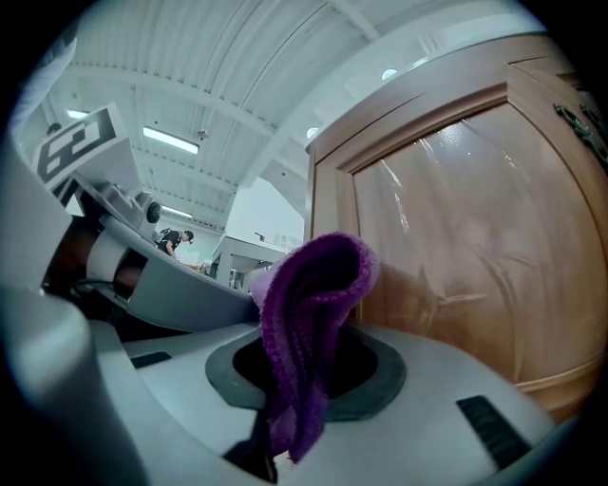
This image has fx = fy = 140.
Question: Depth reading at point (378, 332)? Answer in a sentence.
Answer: The depth is 7.0 cm.

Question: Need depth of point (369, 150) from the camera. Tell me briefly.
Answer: About 12.4 cm.

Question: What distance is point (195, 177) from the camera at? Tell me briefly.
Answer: About 258.4 cm.

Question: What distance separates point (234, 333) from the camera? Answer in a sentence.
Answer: I'd say 6.7 cm.

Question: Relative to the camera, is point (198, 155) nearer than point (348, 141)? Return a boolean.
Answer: false

